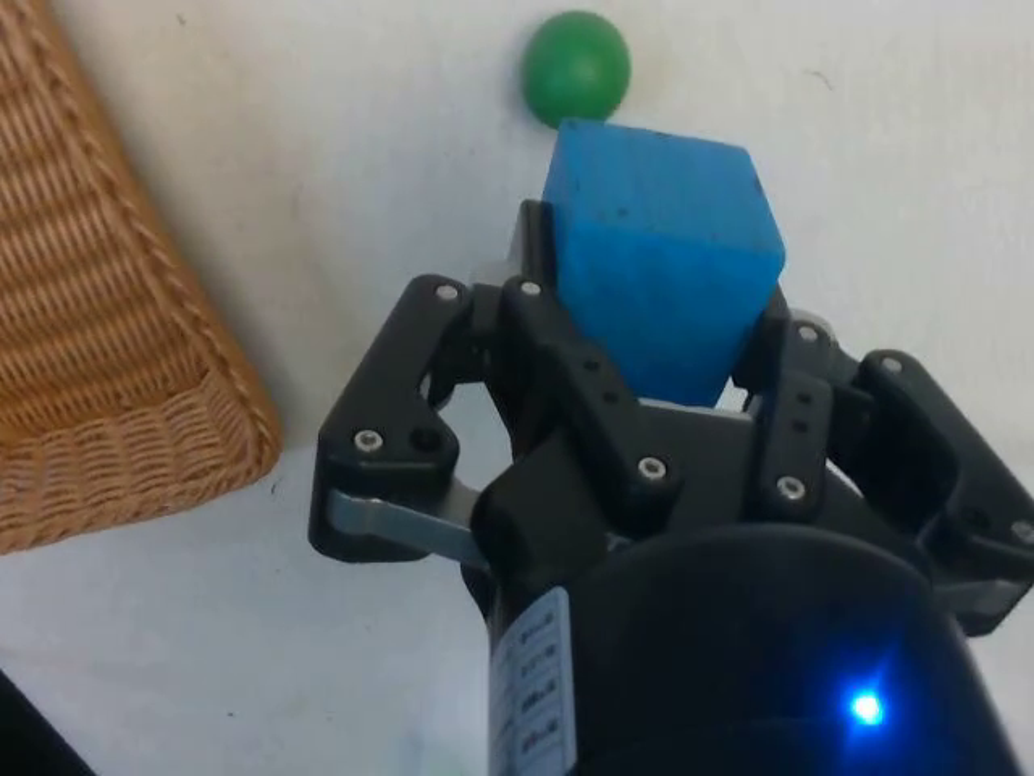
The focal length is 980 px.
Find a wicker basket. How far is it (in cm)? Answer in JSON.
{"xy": [138, 416], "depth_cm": 48.6}
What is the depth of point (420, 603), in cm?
60.0
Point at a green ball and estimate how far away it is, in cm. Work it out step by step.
Position in the image: (575, 68)
Endpoints: (523, 75), (628, 58)
Size in pixels = √((628 − 523)² + (75 − 58)²) = 106 px
True size ≈ 4.0 cm
Distance = focal length × true size / size in pixels = 980 × 4.0 / 106 = 37.0 cm
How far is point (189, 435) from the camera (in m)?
0.473
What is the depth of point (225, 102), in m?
0.410
